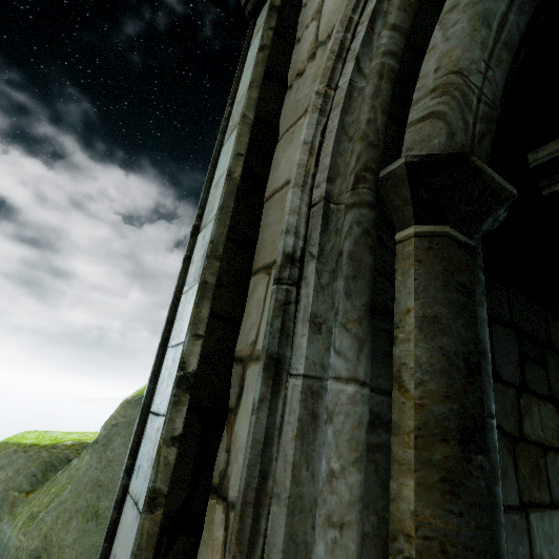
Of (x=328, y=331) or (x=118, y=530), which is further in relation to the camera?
(x=118, y=530)

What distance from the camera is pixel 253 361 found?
1.13 meters

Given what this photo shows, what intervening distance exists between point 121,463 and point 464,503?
3.11 metres

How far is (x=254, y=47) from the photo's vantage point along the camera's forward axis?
2268 mm

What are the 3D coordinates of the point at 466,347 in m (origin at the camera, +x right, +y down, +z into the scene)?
(0.46, 0.17, 0.83)

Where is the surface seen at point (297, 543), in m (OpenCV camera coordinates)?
(0.04, 0.56, 0.71)

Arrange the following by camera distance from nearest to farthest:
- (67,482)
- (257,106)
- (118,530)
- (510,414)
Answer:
(118,530)
(257,106)
(510,414)
(67,482)

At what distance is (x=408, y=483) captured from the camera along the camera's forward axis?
719 mm

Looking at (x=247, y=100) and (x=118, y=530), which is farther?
(x=247, y=100)

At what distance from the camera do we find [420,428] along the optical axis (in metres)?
0.75

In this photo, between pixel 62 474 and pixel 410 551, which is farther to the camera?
pixel 62 474

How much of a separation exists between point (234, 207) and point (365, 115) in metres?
0.65

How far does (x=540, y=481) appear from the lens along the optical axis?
2102 millimetres

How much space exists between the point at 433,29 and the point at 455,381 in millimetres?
1152

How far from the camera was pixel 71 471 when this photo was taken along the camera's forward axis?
10.1ft

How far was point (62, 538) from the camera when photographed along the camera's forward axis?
2.67 metres

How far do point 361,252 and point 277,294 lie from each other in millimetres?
267

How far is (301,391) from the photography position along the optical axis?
819 millimetres

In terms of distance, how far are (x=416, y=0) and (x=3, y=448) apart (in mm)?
5191

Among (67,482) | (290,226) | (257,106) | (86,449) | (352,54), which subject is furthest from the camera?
(86,449)

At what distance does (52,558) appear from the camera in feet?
8.54

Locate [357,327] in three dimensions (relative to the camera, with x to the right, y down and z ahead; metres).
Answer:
(0.18, 0.11, 0.78)

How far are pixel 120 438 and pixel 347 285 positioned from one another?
3144mm
